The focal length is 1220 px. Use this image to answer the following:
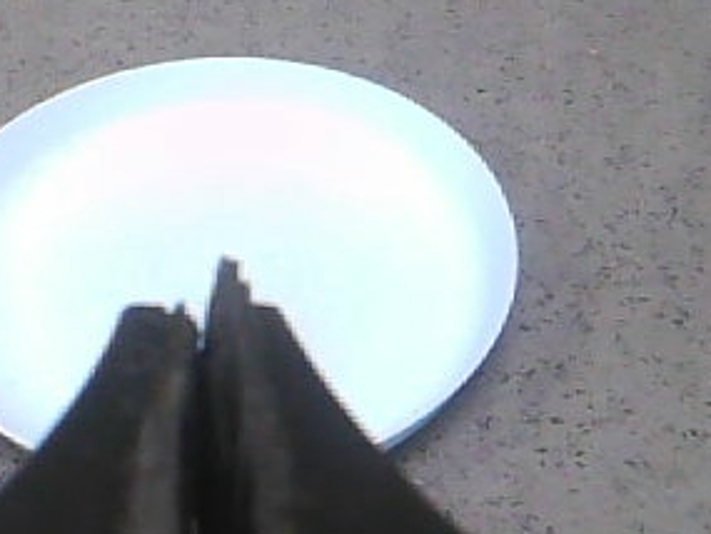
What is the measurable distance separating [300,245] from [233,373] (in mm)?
302

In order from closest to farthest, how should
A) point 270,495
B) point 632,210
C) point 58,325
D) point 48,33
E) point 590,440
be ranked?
point 270,495 < point 590,440 < point 58,325 < point 632,210 < point 48,33

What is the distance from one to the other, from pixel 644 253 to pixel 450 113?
0.09 meters

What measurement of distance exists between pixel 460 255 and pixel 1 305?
0.15m

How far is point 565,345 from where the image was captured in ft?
1.24

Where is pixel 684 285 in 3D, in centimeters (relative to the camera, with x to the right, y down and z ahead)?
(10.0, 0.5, 39.5)

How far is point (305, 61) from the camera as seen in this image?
48.4cm

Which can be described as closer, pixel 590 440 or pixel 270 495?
pixel 270 495

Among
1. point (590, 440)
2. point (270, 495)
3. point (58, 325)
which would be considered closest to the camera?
point (270, 495)

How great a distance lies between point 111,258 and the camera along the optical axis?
15.83 inches

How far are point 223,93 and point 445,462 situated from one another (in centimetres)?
17.1

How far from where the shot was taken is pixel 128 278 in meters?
0.40

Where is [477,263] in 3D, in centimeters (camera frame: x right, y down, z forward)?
(3.7, -0.2, 38.7)

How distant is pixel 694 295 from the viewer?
39.2 cm

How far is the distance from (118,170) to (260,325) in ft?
1.07

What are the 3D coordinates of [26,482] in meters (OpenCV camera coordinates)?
(-0.023, 0.015, 0.085)

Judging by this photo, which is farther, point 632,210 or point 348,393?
point 632,210

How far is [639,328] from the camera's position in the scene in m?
0.38

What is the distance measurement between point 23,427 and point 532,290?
0.16 metres

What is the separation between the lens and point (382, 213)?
417mm

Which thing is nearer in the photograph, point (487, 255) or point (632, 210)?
point (487, 255)

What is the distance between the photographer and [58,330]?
1.240 ft

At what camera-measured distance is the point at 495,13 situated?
1.659ft
